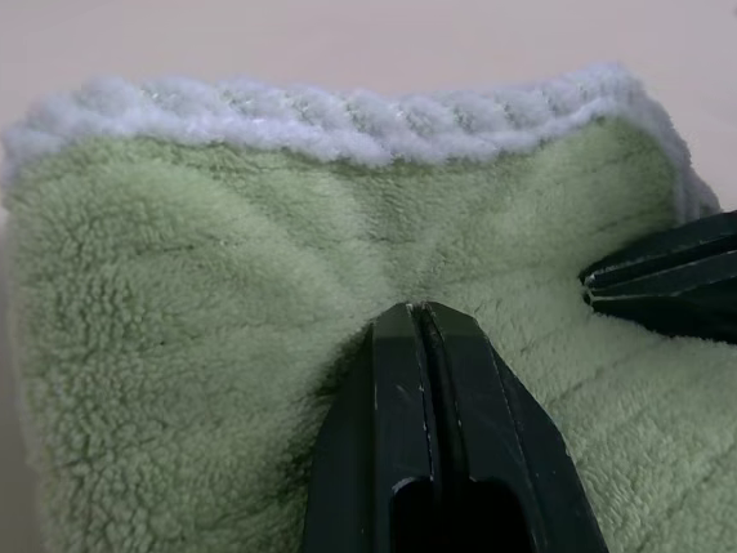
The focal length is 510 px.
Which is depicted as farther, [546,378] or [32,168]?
[546,378]

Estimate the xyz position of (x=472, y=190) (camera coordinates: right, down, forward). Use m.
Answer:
(0.021, -0.018, 0.104)

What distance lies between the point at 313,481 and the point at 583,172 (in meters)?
0.095

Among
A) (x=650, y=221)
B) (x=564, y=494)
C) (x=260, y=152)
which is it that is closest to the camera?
(x=564, y=494)

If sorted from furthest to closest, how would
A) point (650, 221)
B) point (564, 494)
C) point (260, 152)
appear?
point (650, 221)
point (260, 152)
point (564, 494)

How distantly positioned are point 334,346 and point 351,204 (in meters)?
0.027

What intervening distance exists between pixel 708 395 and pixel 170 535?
4.08 inches

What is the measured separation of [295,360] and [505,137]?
0.064 metres

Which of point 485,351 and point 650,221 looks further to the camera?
point 650,221

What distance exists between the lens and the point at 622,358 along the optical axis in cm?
10.6

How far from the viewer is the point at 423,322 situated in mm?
85

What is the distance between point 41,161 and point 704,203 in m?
0.150

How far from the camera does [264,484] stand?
0.222 ft

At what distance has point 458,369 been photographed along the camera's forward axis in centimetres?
6.9

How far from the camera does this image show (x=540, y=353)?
0.101 m

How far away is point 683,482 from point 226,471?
0.239ft

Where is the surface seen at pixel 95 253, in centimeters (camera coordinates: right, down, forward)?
(-3.5, -0.3, 6.5)

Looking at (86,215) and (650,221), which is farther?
(650,221)

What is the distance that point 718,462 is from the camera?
8.8cm

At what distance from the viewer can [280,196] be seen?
0.085m

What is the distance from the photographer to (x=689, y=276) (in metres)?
0.107

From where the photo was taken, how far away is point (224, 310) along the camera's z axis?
0.074 meters

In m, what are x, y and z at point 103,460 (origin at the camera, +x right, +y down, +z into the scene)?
(-0.032, 0.022, 0.061)
